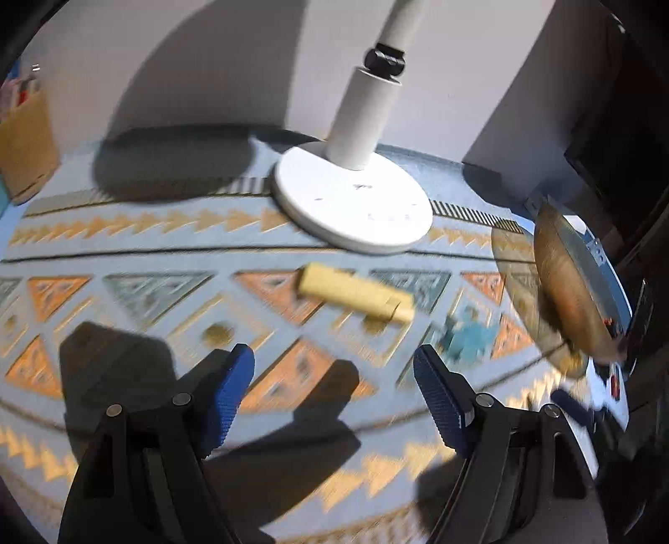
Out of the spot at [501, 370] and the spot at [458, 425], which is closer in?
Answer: spot at [458, 425]
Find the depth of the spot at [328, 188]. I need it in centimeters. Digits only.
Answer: 21.1
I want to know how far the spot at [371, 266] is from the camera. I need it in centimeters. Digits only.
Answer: 19.8
